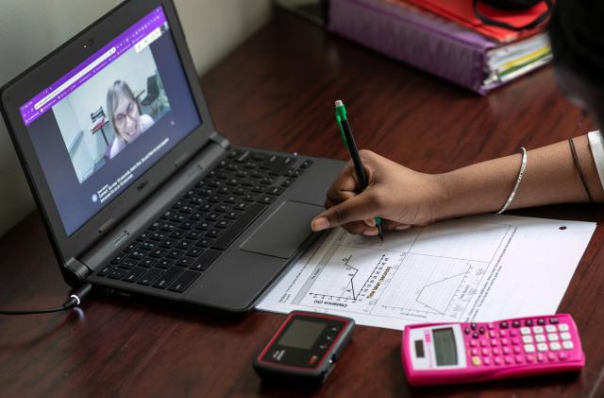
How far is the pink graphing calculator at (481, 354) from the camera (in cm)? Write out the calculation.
Edge pixels: (402, 358), (582, 345)
Actual span: about 20.3 cm
Span in the image = sqrt((582 - 402)^2 + (358 - 345)^2) = 180 px
Focal length: about 870 px
Depth = focal length * actual span / span in the image = 870 * 20.3 / 180 = 98.1 cm
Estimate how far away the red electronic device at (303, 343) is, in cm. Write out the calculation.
Edge pixels: (254, 368), (354, 322)
Actual span: about 13.1 cm
Span in the image = sqrt((354 - 254)^2 + (368 - 322)^2) = 110 px
Depth = focal length * actual span / span in the image = 870 * 13.1 / 110 = 103.6 cm
